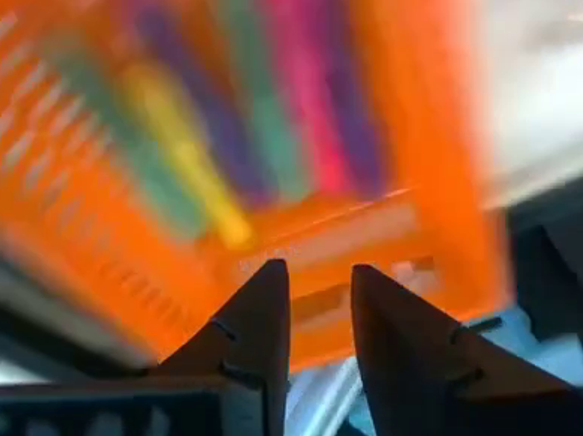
To grasp the green marker @ 239,15, the jaws have to slide left.
The in-plane displacement between the gripper axis and the orange tray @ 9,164 amounts to 0.077 m to the left and 0.023 m up.
The vertical component of the green marker @ 239,15's offset from the gripper axis, in the wrist image, is 0.057 m up.
Along the gripper's pointing direction, the green marker @ 239,15 lies ahead of the fingertips by 0.050 m.
